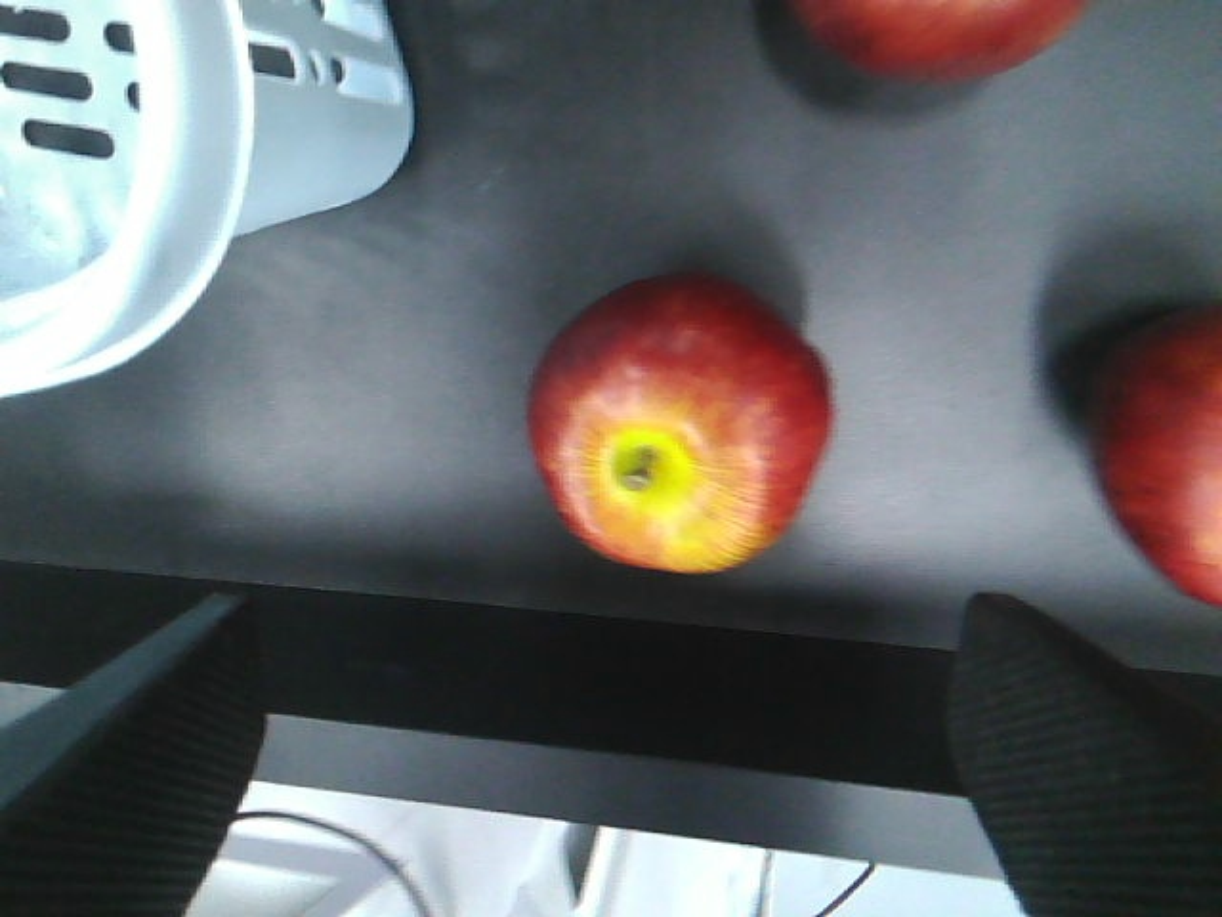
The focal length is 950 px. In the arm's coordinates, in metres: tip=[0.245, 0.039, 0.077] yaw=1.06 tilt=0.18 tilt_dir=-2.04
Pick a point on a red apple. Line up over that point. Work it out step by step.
Red apple: at (680, 405)
Spot straight below the gripper: (683, 415)
Gap right in the image ≈ -0.001 m
Gap up in the image ≈ 0.002 m
Image right, in the arm's axes = (cos(yaw), sin(yaw)) = (cos(1.06), sin(1.06)) = (0.489, 0.872)
Image up, in the arm's axes = (-sin(yaw), cos(yaw)) = (-0.872, 0.489)
Move = gap right * image right + gap up * image up = -0.001 * (0.489, 0.872) + 0.002 * (-0.872, 0.489) = (-0.002, 0.000) m
Goal = tip + move = (0.245, 0.039) + (-0.002, 0.000) = (0.243, 0.039) m
Length of the move = sqrt((-0.002)^2 + 0.000^2) = 0.002 m
Lined up before moving (within 0.02 m)? 0.002 < 0.02, so yes
